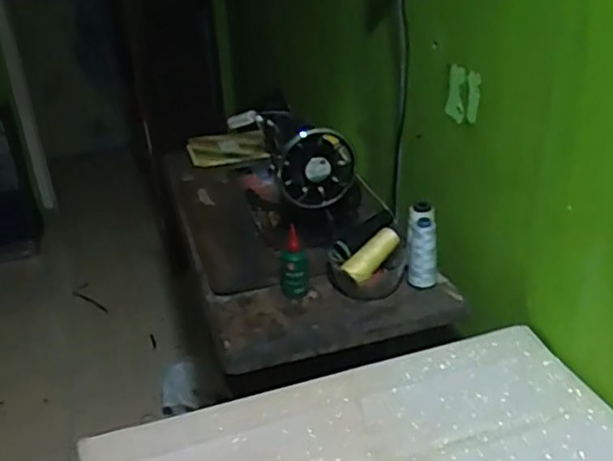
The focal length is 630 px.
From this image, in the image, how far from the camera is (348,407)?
2.542ft

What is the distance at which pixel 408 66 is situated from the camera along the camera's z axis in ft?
3.325

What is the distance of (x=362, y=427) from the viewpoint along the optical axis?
0.748 m

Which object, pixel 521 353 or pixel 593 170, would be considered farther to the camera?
pixel 521 353

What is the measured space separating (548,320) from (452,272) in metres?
0.223

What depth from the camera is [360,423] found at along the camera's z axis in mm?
754

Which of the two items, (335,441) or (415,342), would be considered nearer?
(335,441)

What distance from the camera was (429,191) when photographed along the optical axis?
1090mm

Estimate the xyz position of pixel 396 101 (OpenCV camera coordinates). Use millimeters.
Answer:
(160, -230, 1119)

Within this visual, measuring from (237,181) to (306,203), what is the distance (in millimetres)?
326

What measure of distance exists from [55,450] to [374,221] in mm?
1242

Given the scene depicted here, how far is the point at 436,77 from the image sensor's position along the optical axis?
100.2 centimetres

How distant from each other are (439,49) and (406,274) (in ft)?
1.148

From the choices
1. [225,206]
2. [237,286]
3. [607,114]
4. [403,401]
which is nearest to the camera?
[607,114]

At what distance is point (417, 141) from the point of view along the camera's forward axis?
3.637 ft

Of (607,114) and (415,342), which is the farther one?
(415,342)

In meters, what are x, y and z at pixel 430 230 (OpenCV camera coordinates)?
(0.188, 0.001, 0.958)

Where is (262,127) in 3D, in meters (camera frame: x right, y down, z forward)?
(-0.086, -0.199, 1.223)

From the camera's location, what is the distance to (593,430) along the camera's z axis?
2.351ft

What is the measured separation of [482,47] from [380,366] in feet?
1.486

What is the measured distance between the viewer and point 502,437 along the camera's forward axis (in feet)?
2.346

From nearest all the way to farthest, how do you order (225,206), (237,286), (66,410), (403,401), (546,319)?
(403,401) → (546,319) → (237,286) → (225,206) → (66,410)

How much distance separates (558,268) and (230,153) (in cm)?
84.5
